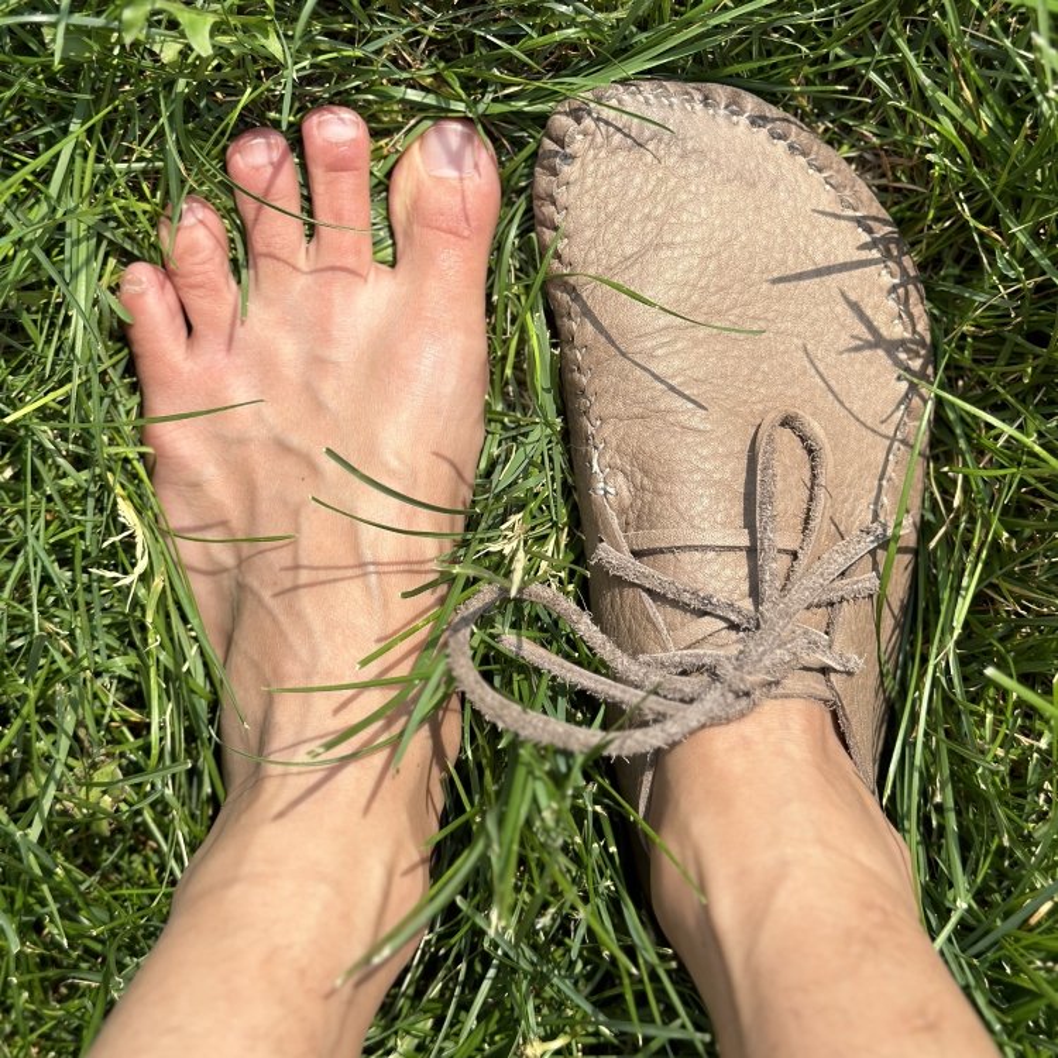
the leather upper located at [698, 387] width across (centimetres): 9.5
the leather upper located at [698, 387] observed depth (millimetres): 421
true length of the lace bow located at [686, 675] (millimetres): 106
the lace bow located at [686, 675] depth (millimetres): 400
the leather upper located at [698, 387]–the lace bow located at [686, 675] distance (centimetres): 7.5
